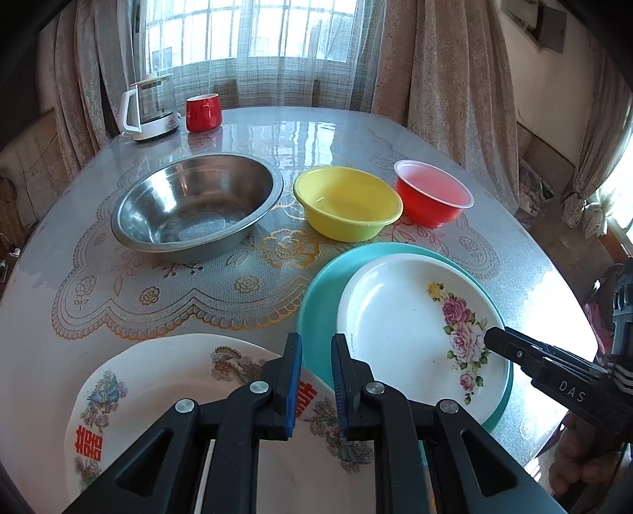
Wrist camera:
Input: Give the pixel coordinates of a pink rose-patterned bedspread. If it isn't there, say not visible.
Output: not visible
